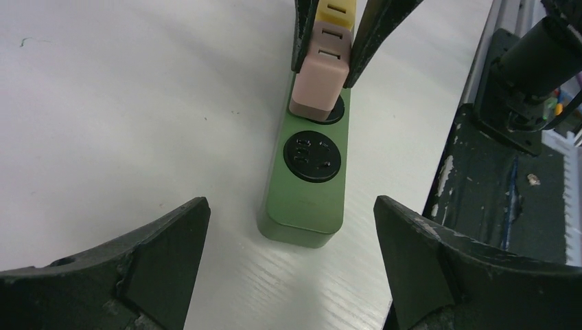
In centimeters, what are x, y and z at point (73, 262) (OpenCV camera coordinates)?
(-5.6, 2.4, 7.4)

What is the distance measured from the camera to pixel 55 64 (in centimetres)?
20.6

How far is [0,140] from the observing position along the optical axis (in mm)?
173

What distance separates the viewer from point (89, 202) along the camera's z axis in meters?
0.169

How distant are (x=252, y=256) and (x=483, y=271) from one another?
135 millimetres

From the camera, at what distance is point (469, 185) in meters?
0.248

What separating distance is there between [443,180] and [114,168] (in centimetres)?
24.2

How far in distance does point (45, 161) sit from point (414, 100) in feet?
0.955

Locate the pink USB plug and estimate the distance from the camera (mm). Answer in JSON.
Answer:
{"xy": [318, 75], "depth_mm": 165}

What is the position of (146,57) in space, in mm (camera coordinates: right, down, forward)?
(-116, -84, 229)

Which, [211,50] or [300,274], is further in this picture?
[211,50]

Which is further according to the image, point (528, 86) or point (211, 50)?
point (528, 86)

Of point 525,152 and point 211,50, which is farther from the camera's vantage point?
point 525,152

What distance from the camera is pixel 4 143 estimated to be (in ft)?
0.567

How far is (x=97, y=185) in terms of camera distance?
6.86 inches

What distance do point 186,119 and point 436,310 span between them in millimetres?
188

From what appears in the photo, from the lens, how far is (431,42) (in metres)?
0.342

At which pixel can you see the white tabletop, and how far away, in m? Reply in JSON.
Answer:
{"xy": [123, 103], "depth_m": 0.205}

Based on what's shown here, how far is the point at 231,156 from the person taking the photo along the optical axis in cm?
20.6
